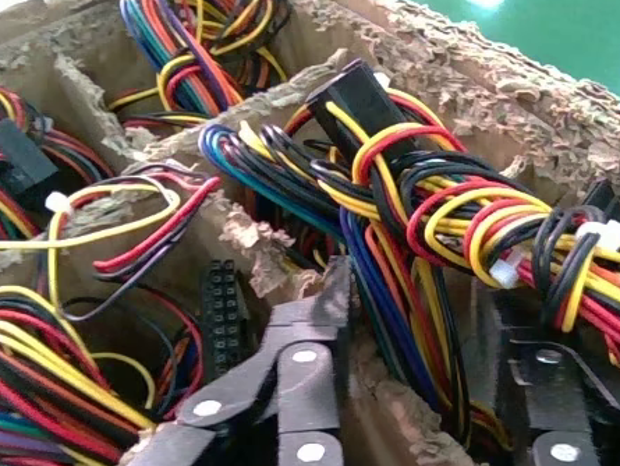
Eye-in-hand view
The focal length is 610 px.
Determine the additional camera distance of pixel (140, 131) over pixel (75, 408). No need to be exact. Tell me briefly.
Roughly 7 cm farther from the camera.
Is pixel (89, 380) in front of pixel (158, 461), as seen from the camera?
no
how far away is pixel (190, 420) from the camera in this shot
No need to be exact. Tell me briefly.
It's roughly 9 cm from the lens.
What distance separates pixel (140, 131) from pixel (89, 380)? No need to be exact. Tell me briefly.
Looks like 10 cm.
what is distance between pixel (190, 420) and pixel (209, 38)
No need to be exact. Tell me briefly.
~19 cm
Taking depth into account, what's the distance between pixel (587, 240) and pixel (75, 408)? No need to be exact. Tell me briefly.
Just about 12 cm.
